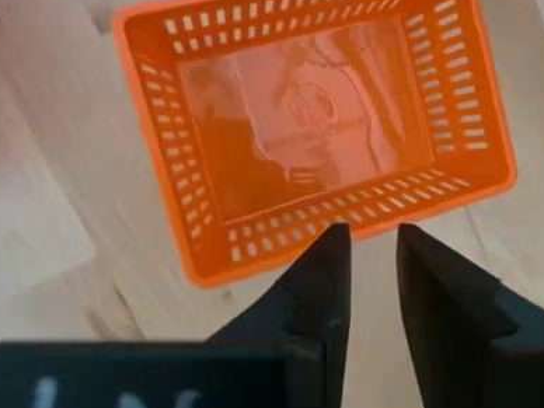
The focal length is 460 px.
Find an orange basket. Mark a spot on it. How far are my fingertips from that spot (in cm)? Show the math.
Where the fingertips would meet: at (380, 244), depth ≈ 10.9 cm
Orange basket: at (311, 75), depth ≈ 25.2 cm
Ahead = object depth − fingertip depth = 25.2 − 10.9 = 14.3 cm
Right of the fingertips ≈ -2.4 cm
Down from the fingertips ≈ -7.0 cm
Straight-line distance = √(ahead² + right² + down²) = √(14.3² + (-2.4)² + (-7.0)²) = 16.1 cm
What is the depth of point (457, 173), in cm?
24.2
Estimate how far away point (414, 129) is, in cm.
26.9
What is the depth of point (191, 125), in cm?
23.4
